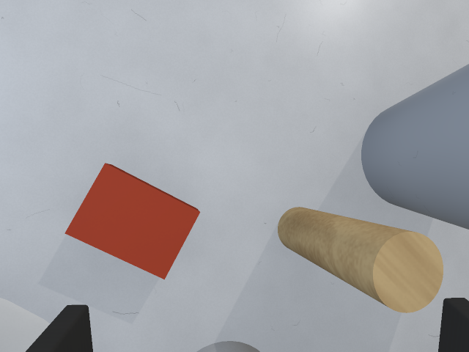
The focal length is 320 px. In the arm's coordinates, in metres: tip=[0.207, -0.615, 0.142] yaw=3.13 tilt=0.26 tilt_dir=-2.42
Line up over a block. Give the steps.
Block: pixel (133, 221)
Going straight down, the gripper lands at: (225, 265)
Error right in the image ≈ -0.043 m
Error up in the image ≈ 0.027 m
Image right, in the arm's axes = (cos(yaw), sin(yaw)) = (cos(3.13), sin(3.13)) = (-1.000, 0.012)
Image up, in the arm's axes = (-sin(yaw), cos(yaw)) = (-0.012, -1.000)
Move = error right × image right + error up × image up = -0.043 × (-1.000, 0.012) + 0.027 × (-0.012, -1.000) = (0.043, -0.028) m
New position = tip + move = (0.207, -0.615) + (0.043, -0.028) = (0.250, -0.643) m
Length of the move = √(0.043² + (-0.028)²) = 0.051 m
Already lined up (within 0.02 m)? 0.051 ≥ 0.02, so no
